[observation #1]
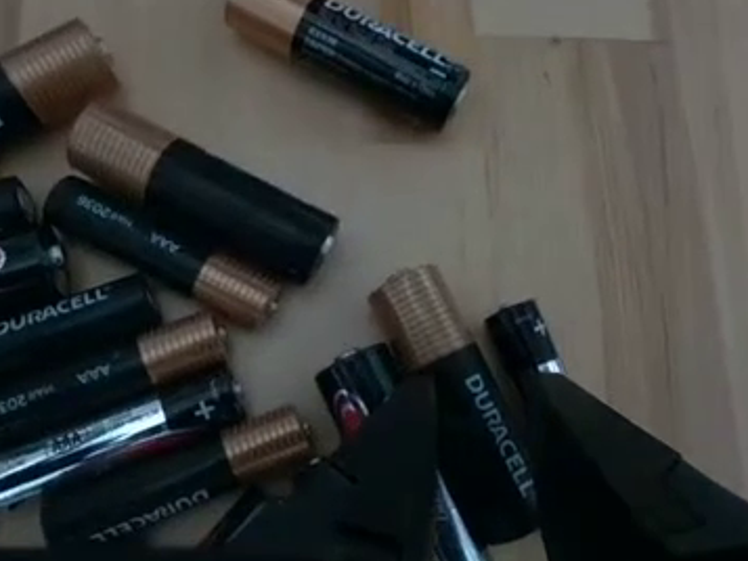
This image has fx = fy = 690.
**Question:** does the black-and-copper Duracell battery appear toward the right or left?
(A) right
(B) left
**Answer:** B

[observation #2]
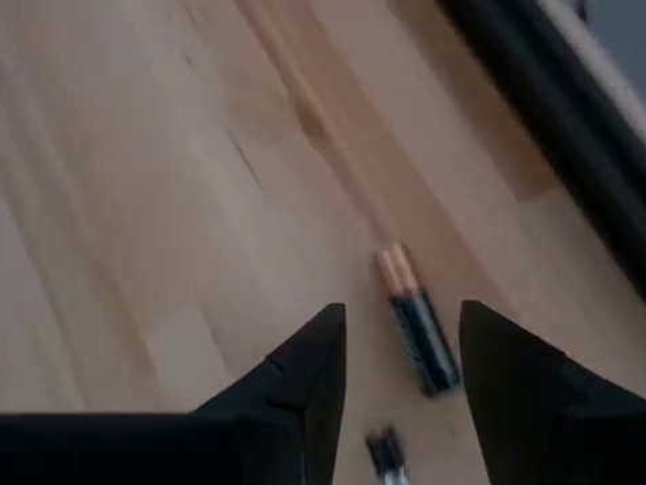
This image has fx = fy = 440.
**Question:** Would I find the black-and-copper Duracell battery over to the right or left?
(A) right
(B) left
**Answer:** A

